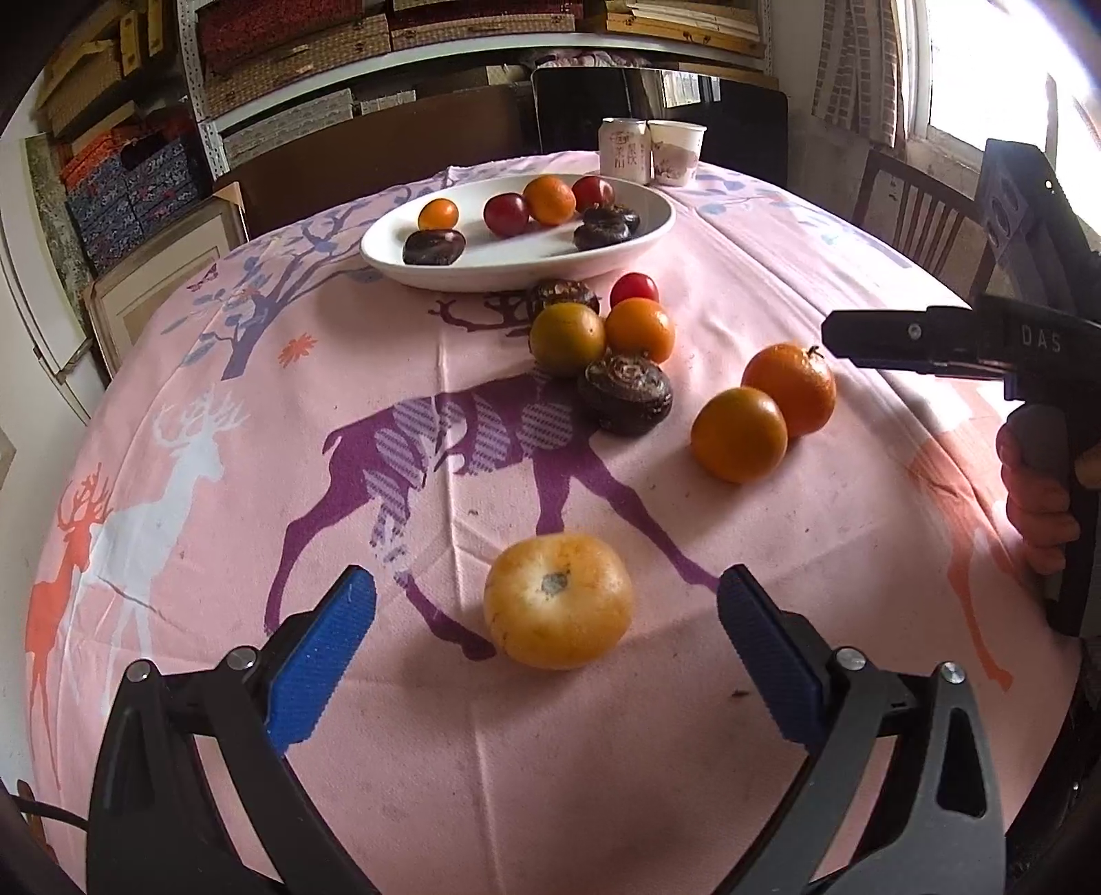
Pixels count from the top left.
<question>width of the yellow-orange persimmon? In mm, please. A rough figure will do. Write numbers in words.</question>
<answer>Forty-one millimetres.</answer>
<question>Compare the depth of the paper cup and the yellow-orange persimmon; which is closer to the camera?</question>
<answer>The yellow-orange persimmon.</answer>
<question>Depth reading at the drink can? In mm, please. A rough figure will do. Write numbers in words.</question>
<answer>Four hundred millimetres.</answer>
